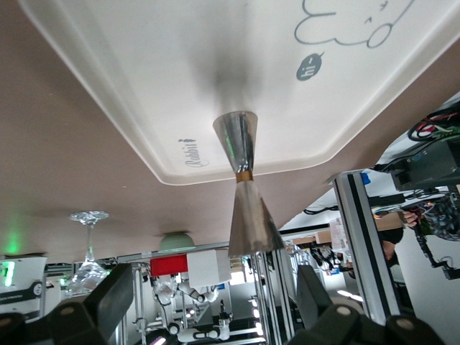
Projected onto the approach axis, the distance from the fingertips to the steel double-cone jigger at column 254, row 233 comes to 4.2 cm.
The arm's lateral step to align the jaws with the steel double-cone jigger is 2.7 cm to the right.
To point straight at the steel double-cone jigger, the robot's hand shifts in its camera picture up.
